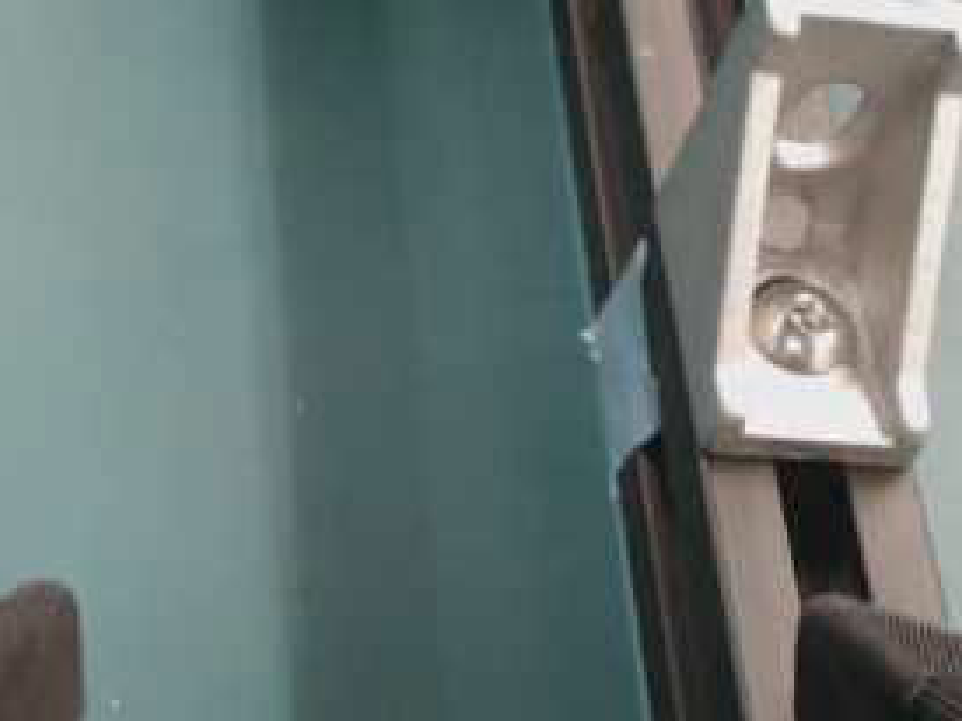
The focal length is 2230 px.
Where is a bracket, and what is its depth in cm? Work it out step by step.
Location: (806, 194)
Opposite edges: (658, 201), (942, 243)
Span in the image = √((942 − 658)² + (243 − 201)²) = 287 px
Real span ≈ 2.4 cm
Distance from the camera = focal length × real span / span in the image = 2230 × 2.4 / 287 = 18.6 cm
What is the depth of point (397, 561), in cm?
21.5
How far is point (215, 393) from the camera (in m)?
0.222
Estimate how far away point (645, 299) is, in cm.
19.7
